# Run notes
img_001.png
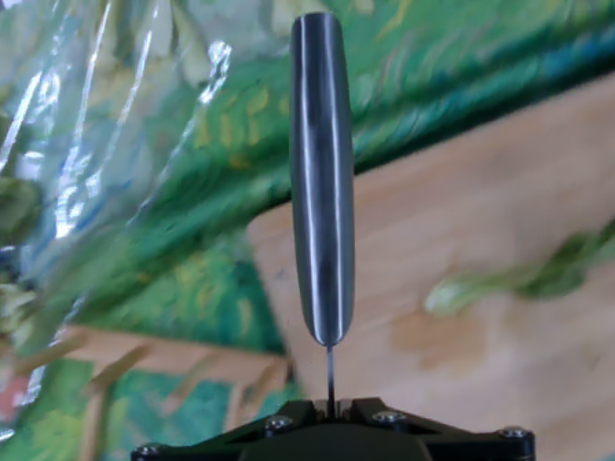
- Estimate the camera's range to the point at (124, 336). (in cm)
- Roughly 42.4 centimeters.
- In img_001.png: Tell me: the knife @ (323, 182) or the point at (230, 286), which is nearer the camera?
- The knife @ (323, 182).
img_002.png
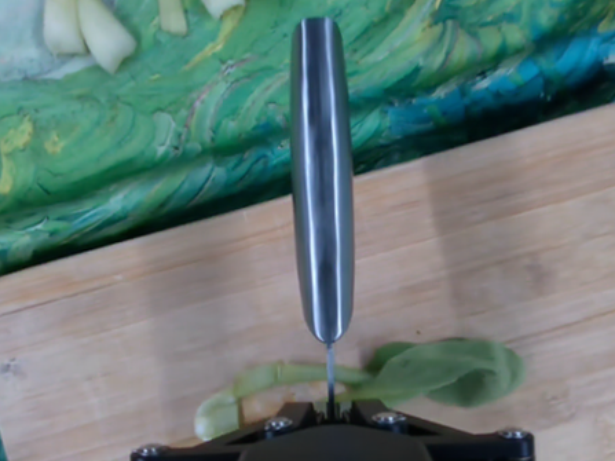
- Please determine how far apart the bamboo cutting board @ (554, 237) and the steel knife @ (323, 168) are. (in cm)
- Roughly 16.6 centimeters.
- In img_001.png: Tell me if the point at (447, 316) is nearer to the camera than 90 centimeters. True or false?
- True.
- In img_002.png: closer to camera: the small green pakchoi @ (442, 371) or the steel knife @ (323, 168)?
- The steel knife.
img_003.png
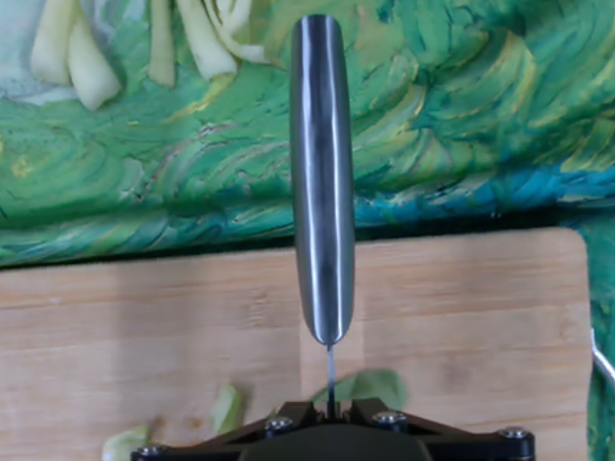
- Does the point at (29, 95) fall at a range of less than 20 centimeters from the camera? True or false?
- False.
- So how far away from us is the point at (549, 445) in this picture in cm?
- Roughly 30.7 centimeters.
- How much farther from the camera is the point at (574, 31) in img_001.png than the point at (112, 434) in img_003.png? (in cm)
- 9.5 centimeters.
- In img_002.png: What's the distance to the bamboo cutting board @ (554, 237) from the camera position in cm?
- Roughly 28.5 centimeters.
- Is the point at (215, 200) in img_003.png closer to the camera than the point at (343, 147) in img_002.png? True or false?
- False.
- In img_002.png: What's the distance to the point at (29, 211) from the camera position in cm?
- Roughly 29.9 centimeters.
